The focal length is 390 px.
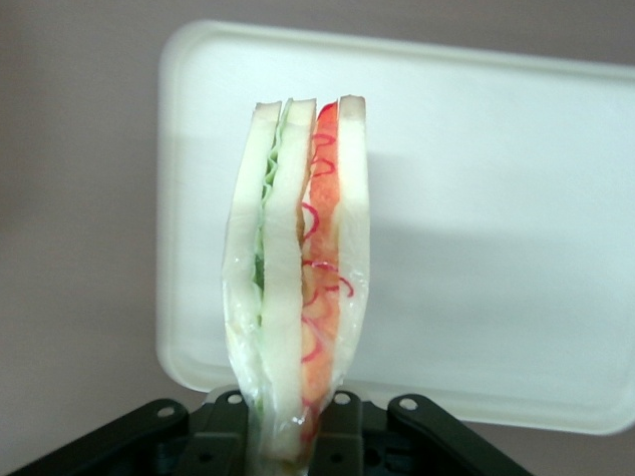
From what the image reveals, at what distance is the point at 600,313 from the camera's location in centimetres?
28.8

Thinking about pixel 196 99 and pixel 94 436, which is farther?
pixel 196 99

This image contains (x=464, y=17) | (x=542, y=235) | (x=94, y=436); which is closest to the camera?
(x=94, y=436)

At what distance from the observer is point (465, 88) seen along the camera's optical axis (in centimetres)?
25.9

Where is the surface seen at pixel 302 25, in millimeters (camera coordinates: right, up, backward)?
(-10, 140, -256)

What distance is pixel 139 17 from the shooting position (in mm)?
260

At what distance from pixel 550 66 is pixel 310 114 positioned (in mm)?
209

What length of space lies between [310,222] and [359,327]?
3.3 cm

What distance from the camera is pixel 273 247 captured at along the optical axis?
112 mm

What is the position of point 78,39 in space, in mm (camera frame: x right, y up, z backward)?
(-161, 134, -264)

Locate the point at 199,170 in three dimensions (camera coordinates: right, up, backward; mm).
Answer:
(-84, 48, -278)

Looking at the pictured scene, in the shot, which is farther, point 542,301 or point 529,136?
point 542,301

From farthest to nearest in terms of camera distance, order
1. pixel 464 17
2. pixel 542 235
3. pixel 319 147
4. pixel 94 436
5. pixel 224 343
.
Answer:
pixel 224 343, pixel 542 235, pixel 464 17, pixel 319 147, pixel 94 436

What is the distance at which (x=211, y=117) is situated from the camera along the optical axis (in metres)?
0.270

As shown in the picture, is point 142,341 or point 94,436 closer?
point 94,436

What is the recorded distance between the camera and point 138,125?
0.274 meters

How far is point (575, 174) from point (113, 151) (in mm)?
326

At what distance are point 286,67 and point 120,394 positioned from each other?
28.9 centimetres

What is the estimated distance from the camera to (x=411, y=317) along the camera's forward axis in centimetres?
29.5

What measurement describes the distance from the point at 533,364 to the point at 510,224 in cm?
11.4

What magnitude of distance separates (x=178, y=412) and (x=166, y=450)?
1.1 centimetres

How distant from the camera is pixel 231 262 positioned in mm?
114

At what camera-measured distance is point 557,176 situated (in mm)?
269
